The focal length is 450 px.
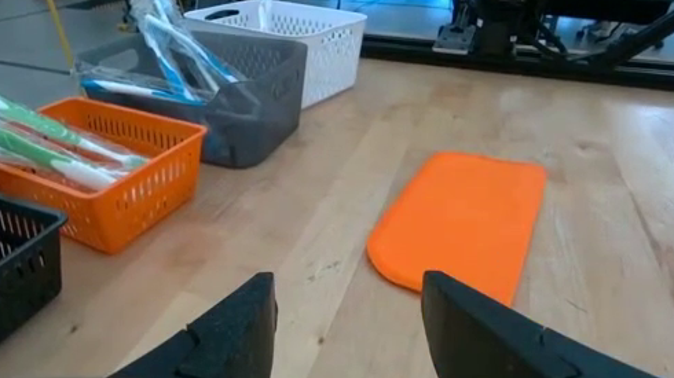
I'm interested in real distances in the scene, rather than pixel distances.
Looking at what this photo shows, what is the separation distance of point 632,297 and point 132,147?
0.372 m

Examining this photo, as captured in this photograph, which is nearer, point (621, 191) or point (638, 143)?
point (621, 191)

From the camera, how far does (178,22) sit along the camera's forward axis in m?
0.480

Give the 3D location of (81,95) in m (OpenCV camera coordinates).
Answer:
(-0.232, -0.085, 0.390)

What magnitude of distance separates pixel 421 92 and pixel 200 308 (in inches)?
16.60

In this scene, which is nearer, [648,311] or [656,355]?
[656,355]

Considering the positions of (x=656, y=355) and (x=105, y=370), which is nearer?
(x=105, y=370)

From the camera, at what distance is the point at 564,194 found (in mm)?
378

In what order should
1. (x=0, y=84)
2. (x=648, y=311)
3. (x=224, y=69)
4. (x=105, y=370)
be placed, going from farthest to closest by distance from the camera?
(x=0, y=84) > (x=224, y=69) > (x=648, y=311) > (x=105, y=370)

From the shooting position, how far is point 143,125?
35.0 centimetres

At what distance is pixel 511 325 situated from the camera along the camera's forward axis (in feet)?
0.254

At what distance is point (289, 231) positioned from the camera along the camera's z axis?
1.048 feet

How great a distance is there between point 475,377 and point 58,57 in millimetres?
4099

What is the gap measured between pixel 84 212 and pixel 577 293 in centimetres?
30.3

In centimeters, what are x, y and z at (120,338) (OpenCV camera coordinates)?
(-11.7, 8.1, 22.9)

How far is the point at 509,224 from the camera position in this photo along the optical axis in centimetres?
33.4

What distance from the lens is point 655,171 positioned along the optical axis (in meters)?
0.419

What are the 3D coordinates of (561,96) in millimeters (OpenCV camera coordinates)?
(277, -113, 575)

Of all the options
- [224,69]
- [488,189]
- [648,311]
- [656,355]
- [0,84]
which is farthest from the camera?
[0,84]

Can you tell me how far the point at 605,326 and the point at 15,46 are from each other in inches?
179.67

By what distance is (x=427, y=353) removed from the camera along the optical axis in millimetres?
233

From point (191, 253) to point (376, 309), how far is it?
12.8 centimetres

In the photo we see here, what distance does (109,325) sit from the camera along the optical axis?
0.237m
